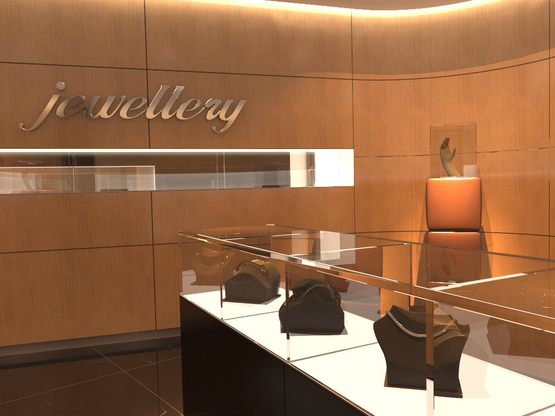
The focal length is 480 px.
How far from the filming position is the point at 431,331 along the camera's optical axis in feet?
3.48

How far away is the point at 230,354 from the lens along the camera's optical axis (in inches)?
82.7

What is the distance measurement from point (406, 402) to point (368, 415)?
0.17m

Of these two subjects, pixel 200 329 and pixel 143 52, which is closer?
pixel 200 329

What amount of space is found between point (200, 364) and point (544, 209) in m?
3.70

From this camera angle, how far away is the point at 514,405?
2.91 ft

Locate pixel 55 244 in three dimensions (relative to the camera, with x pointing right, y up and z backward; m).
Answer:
(-2.01, -0.33, -4.36)

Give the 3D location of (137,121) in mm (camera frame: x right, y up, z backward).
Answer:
(-1322, 816, -4534)

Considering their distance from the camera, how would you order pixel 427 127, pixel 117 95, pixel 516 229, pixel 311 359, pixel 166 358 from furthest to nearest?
pixel 427 127, pixel 516 229, pixel 117 95, pixel 166 358, pixel 311 359

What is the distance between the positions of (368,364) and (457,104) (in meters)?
4.46

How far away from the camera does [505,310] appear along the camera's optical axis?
89cm

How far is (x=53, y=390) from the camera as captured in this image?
3.54 metres

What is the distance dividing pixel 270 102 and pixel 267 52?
50cm

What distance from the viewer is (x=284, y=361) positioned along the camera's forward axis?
1.67m

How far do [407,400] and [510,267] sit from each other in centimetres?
47

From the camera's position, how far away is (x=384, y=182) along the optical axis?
5298 mm

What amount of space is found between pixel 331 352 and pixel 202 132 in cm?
362

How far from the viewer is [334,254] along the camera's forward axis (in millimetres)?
1629

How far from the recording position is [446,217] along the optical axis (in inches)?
174

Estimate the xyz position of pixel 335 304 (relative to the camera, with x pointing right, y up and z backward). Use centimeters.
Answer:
(17, -28, -139)

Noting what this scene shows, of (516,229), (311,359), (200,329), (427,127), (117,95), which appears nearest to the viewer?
(311,359)

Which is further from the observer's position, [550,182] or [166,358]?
[550,182]

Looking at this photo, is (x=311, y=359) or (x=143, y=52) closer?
(x=311, y=359)
